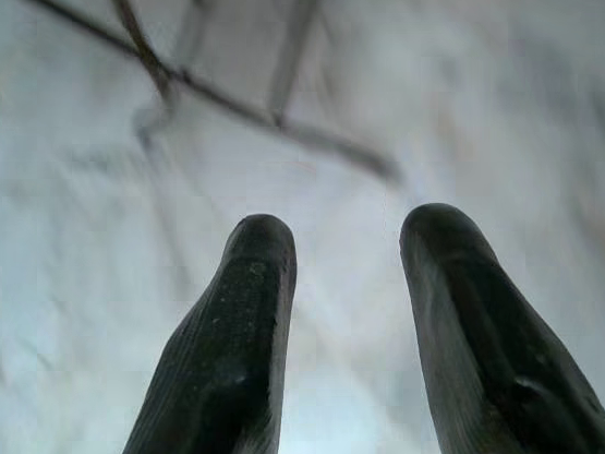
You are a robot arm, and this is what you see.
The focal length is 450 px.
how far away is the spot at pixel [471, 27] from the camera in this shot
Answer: about 815 mm
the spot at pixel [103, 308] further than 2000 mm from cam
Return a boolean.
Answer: false
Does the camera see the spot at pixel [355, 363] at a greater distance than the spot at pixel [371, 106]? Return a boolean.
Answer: false
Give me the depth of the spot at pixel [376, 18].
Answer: about 872 mm
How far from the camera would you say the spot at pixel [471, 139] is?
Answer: about 803 mm
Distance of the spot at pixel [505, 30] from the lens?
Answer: about 805 mm
